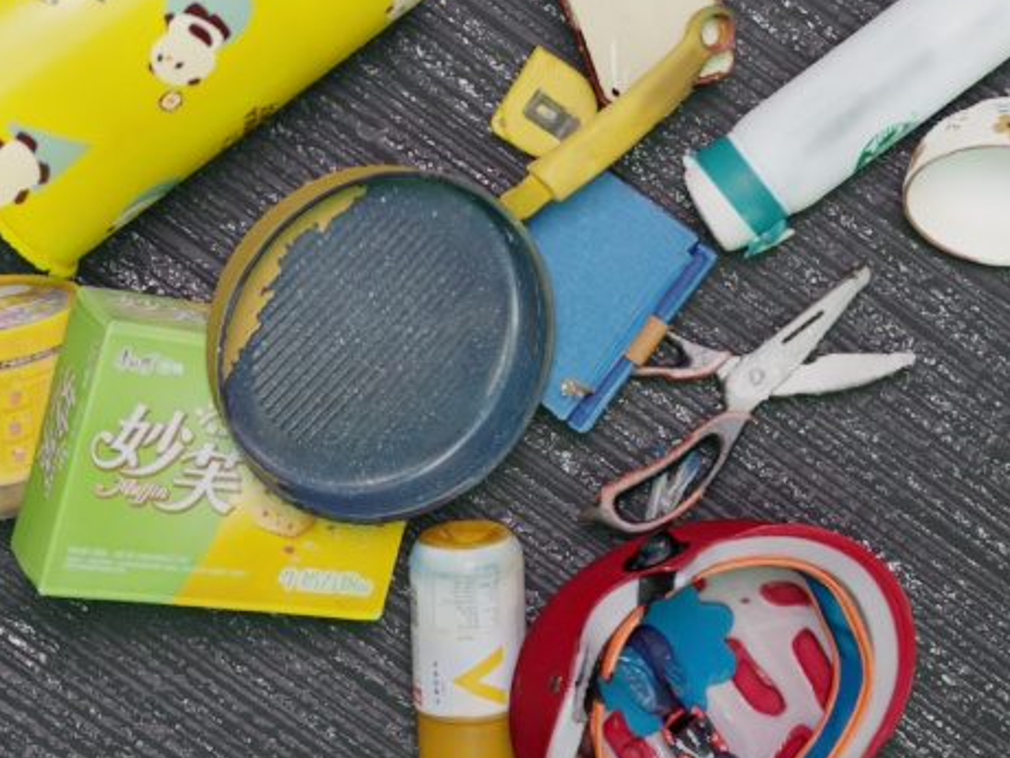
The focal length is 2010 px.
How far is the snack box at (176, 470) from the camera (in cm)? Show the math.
Edge pixels: (12, 529), (403, 527)
Real size ≈ 22.0 cm
Apparent size = √((403 − 12)² + (529 − 527)²) = 391 px
Distance from the camera = focal length × real size / apparent size = 2010 × 22.0 / 391 = 113.1 cm
